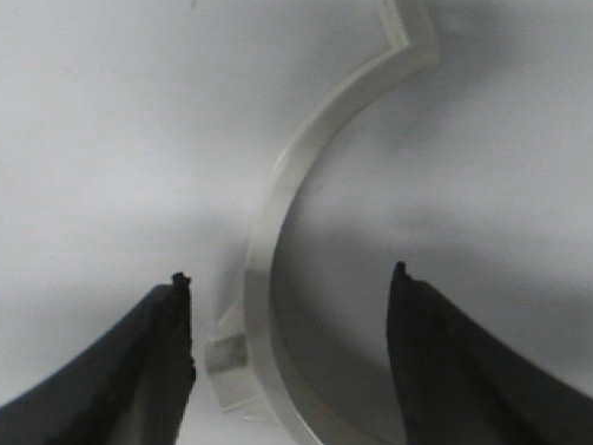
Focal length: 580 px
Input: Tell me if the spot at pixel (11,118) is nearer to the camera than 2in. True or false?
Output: False.
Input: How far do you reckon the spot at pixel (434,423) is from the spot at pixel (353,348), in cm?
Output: Around 5.1cm, point to point.
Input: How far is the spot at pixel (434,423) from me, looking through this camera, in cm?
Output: 10.0cm or so.
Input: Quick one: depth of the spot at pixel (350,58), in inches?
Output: 5.3in or so.
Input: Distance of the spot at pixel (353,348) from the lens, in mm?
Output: 150mm or so.
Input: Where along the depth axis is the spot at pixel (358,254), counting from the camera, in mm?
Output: I'd say 145mm.
